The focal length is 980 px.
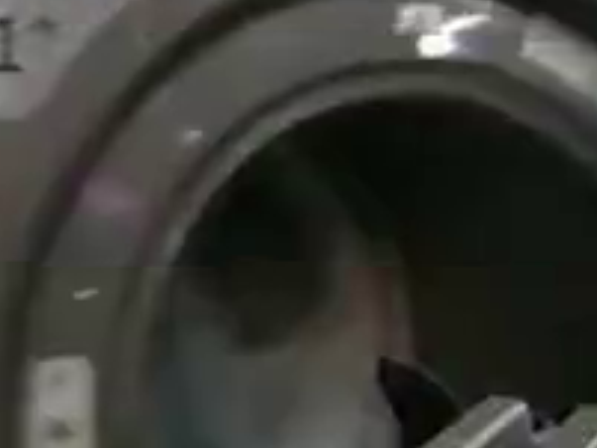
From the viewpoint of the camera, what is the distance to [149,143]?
0.608m

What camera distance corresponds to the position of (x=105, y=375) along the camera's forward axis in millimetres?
579

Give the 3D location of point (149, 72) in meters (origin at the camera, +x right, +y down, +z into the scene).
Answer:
(-0.094, -0.095, 0.605)

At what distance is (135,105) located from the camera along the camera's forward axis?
60.4 centimetres

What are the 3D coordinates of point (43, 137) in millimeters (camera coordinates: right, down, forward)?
(-153, -51, 568)

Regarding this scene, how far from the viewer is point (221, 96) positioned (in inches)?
24.94

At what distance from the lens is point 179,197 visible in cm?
61.4

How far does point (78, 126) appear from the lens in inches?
22.73

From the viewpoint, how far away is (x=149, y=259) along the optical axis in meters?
0.601

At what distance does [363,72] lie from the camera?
0.696 meters

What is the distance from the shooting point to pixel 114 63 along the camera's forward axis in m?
0.590
